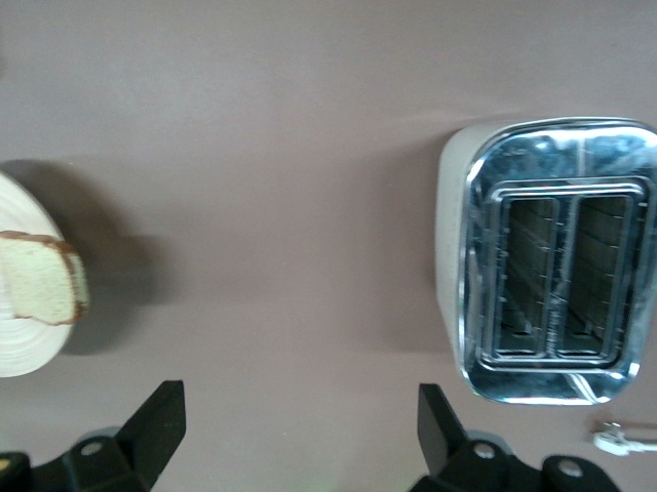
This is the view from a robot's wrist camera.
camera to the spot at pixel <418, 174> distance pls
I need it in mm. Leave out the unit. 483
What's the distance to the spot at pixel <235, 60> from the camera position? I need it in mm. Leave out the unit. 471
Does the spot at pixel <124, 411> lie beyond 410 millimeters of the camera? Yes
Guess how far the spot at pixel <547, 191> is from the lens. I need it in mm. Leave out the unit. 299
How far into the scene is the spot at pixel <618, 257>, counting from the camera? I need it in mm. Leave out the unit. 316
